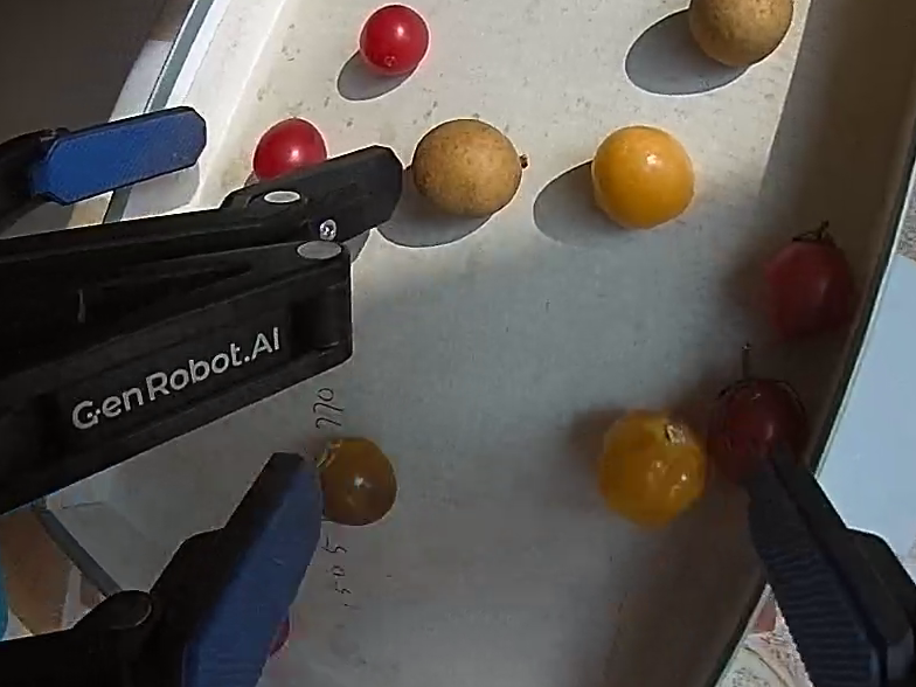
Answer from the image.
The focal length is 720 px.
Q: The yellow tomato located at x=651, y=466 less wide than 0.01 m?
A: no
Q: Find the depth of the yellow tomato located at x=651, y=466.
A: 145 mm or so.
